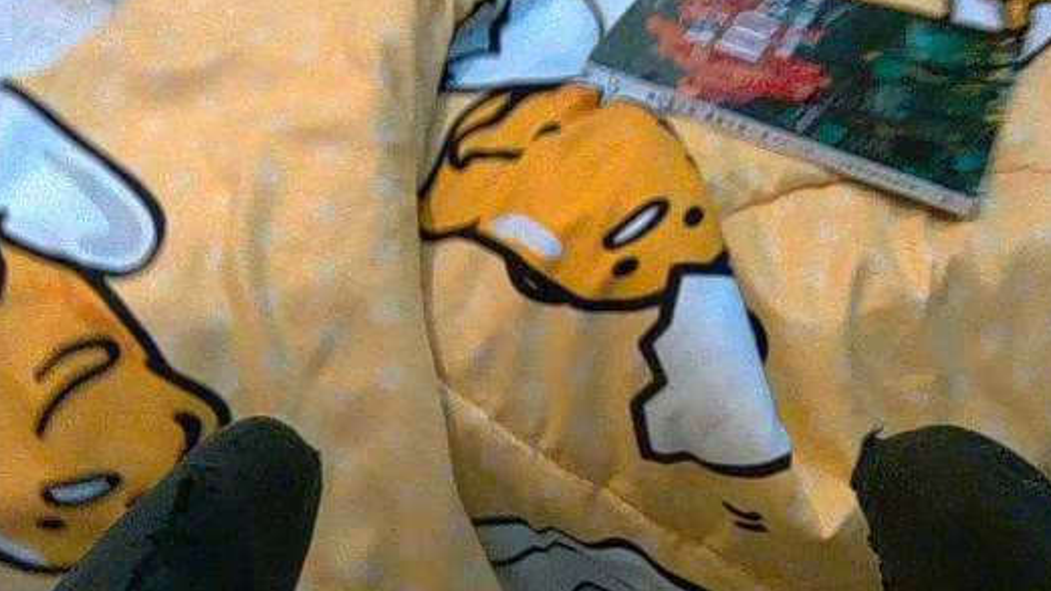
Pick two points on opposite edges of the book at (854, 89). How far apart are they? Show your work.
True size ≈ 19.7 cm
Endpoints: (615, 22), (996, 129)
Size in pixels = √((996 - 615)² + (129 - 22)²) = 396 px
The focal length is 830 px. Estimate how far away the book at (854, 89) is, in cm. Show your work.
Depth = focal length × true size / size in pixels = 830 × 19.7 / 396 = 41.3 cm
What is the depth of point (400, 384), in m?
0.35
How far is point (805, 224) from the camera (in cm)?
37.6
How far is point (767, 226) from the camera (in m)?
0.38
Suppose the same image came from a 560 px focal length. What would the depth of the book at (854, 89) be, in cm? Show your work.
Depth = focal length × true size / size in pixels = 560 × 19.7 / 396 = 27.9 cm
